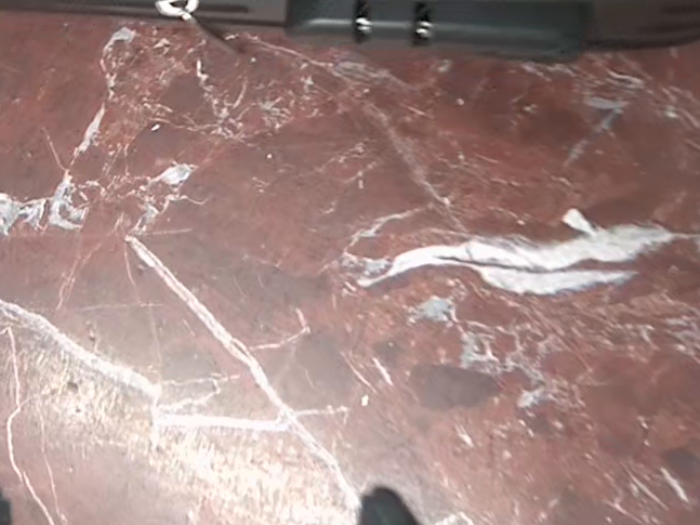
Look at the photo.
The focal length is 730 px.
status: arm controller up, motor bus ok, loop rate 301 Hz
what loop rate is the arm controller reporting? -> 301 Hz
I wonder if the spot at pixel (341, 454) is further away from the camera than the spot at (425, 18). -> yep
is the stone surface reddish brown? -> Yes, it's a reddish-brown stone with pale veins.
What is the Euclidean distance between the spot at pixel (193, 309) and the spot at (425, 18) in centimeters? Roughly is fine. -> 15 cm
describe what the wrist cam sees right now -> The view is mostly a polished reddish-brown stone surface crossed by white and grey veins, with a bright glare toward the lower left. A dark object with shiny metal bits runs along the top edge. Small dark shapes, probably gripper fingertips, poke in at the bottom.
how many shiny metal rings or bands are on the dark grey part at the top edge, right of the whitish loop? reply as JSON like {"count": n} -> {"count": 2}
